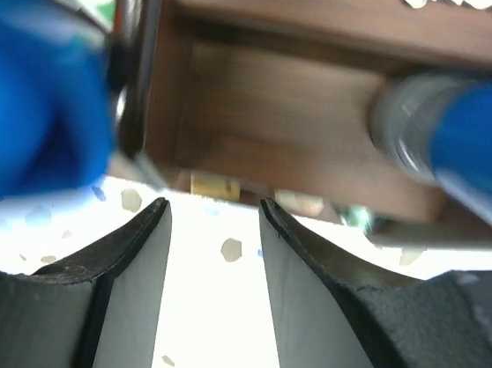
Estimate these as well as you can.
The off-center distance of the blue pen at (458, 138) from the gripper centerline is 5.3 centimetres to the right.
